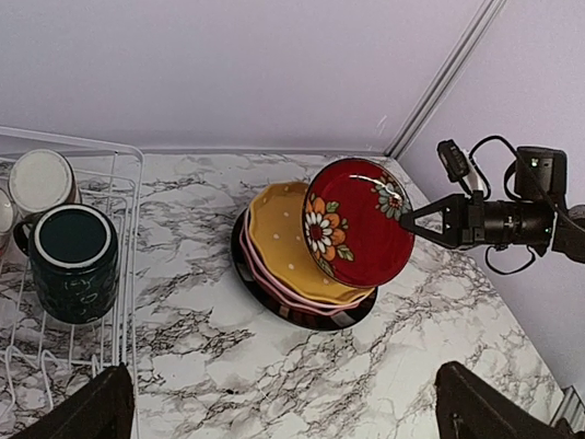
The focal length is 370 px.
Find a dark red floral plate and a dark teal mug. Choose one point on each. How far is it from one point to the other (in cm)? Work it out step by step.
Dark red floral plate: pixel (357, 240), depth ≈ 43.9 cm
Dark teal mug: pixel (70, 242), depth ≈ 27.7 cm
Gap in the image plane ≈ 27.1 cm
Depth gap = 43.9 - 27.7 = 16.2 cm
Total distance = √(gap in the image plane² + depth gap²) = √(27.1² + 16.2²) = 31.6 cm
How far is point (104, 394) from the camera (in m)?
0.076
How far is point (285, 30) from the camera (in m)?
0.537
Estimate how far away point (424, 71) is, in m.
0.758
